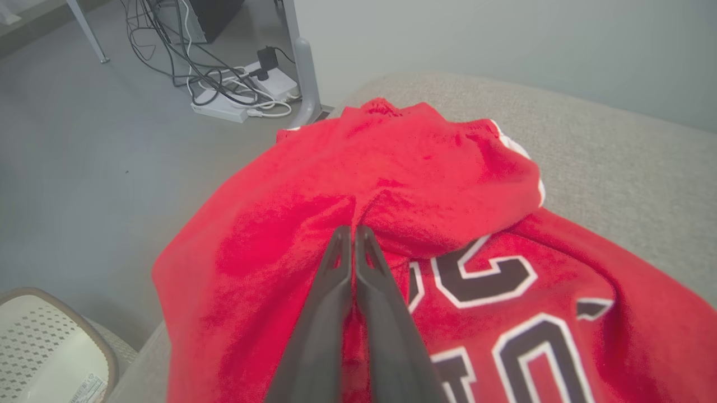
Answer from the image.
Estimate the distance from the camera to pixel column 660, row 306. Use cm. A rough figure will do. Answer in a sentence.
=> I'd estimate 9 cm.
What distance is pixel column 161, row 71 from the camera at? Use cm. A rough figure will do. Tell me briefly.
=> 106 cm from the camera.
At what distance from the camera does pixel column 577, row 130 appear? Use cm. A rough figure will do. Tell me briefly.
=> Roughly 23 cm from the viewpoint.
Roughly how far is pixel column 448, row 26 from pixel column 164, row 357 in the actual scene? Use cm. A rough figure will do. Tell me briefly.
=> Roughly 59 cm.
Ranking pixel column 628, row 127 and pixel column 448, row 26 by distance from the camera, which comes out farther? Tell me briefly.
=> Looks like pixel column 448, row 26.
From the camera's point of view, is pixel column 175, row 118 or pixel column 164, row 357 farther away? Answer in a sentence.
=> It's pixel column 175, row 118.
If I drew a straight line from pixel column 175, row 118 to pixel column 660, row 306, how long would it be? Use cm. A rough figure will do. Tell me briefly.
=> About 111 cm apart.
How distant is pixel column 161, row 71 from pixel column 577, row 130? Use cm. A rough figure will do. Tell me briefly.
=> About 136 cm, straight-line.
